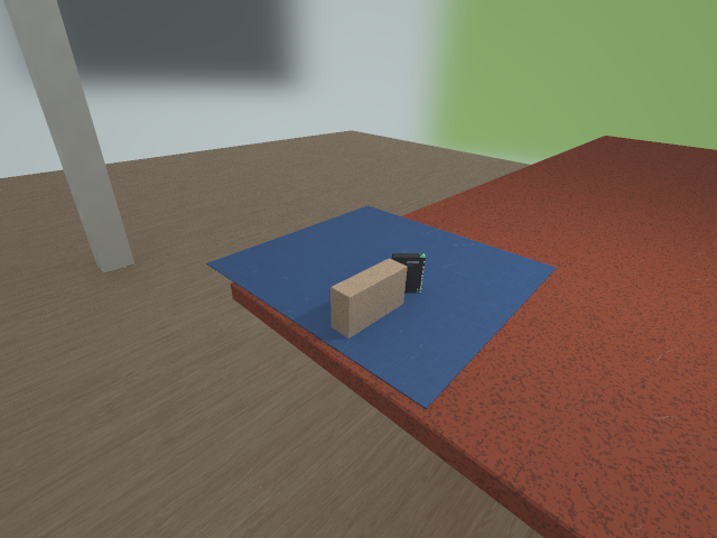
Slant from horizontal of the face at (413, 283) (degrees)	90
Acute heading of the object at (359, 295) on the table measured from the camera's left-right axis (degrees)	46
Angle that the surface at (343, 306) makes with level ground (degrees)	90
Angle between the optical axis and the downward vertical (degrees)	61
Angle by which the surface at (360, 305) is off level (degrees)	90
